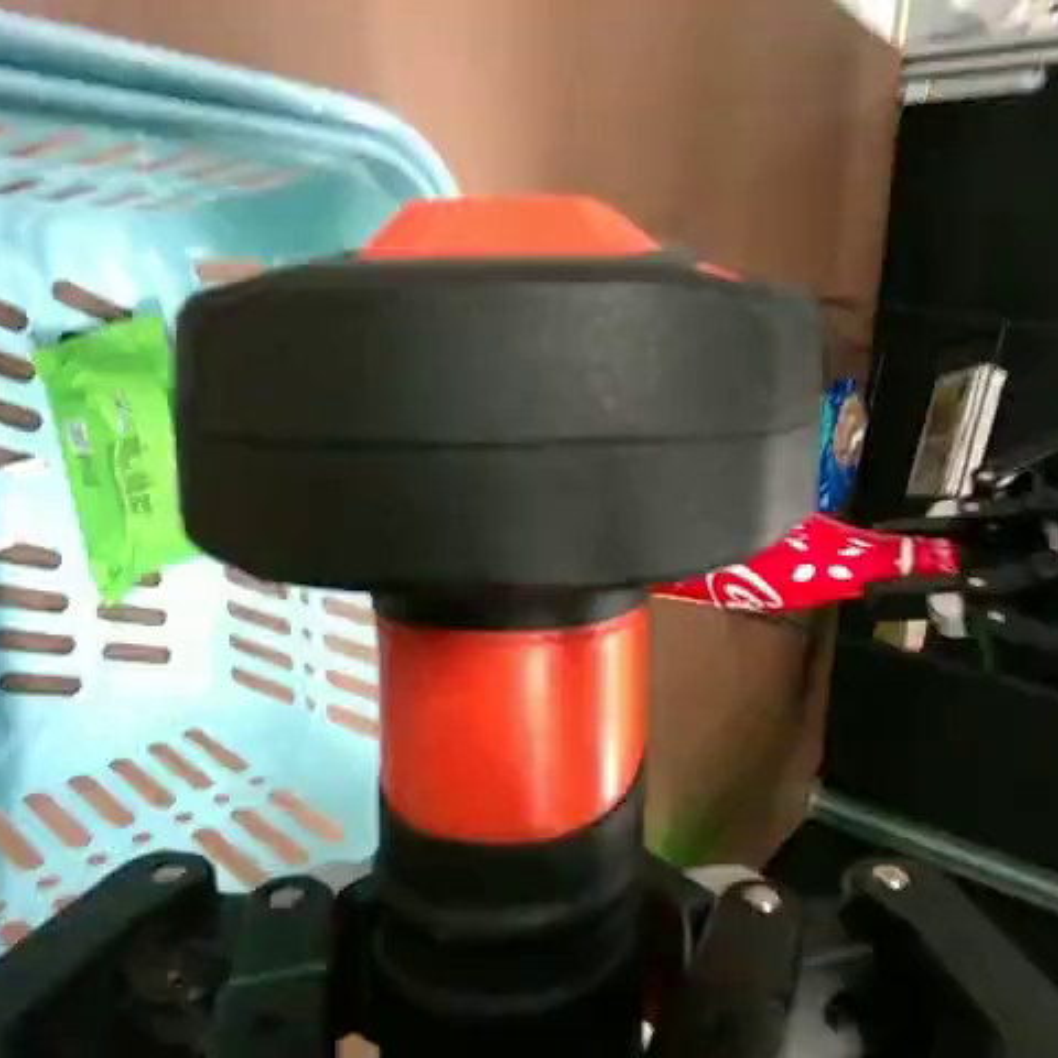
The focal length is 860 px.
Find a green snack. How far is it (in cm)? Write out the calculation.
Pixel: (109, 375)
Opposite edges: (96, 329), (158, 568)
Span in the image = √((158 - 96)² + (568 - 329)²) = 247 px
Actual span ≈ 11.5 cm
Depth = focal length · actual span / span in the image = 860 · 11.5 / 247 = 40.0 cm
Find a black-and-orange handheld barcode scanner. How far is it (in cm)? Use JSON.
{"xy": [505, 419], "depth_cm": 7.2}
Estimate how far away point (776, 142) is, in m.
0.910
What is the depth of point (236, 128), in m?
0.262
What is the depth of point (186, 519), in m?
0.087
